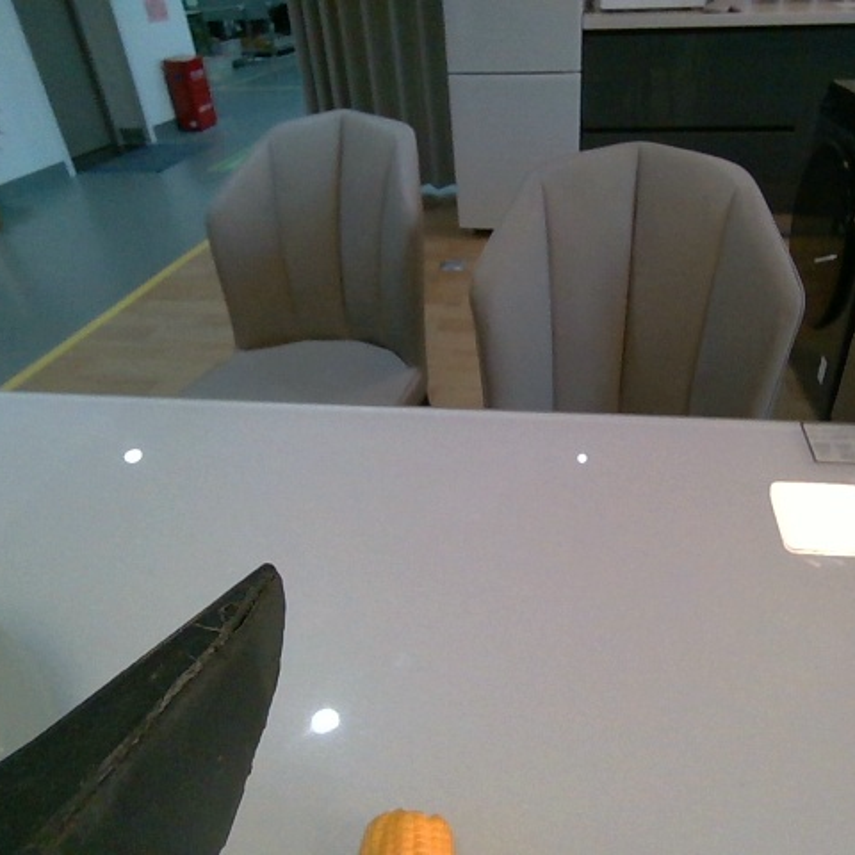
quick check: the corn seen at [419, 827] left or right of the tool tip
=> left
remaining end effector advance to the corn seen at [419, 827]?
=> about 5.4 inches
